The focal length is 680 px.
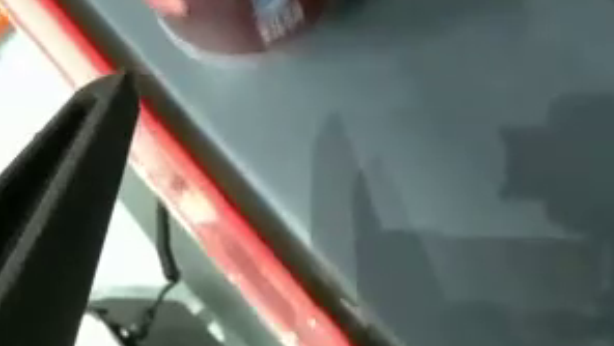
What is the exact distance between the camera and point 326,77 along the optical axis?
25.1 centimetres

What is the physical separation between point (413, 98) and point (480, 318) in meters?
0.080

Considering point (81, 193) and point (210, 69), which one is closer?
point (81, 193)

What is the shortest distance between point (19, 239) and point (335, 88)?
0.567 feet

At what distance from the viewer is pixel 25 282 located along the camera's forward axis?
0.280 feet

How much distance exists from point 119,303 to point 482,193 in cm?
100.2

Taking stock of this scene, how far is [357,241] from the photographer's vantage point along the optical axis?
9.27 inches

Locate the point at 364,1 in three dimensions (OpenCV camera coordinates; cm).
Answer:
(2.2, -6.7, 25.7)

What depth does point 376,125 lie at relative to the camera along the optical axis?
0.245m

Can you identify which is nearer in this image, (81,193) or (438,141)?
(81,193)

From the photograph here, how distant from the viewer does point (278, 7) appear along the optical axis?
0.721 feet

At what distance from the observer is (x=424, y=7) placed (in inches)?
10.00

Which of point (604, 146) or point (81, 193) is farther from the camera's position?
point (604, 146)

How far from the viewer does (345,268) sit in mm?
234

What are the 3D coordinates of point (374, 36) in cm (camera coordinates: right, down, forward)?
(2.5, -5.2, 25.3)

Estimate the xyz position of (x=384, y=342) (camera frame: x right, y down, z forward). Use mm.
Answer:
(26, 56, 228)

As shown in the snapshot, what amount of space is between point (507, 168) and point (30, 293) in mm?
185

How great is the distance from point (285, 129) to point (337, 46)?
0.124ft

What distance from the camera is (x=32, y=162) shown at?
99 millimetres

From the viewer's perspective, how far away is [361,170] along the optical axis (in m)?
0.242

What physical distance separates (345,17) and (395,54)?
0.024m
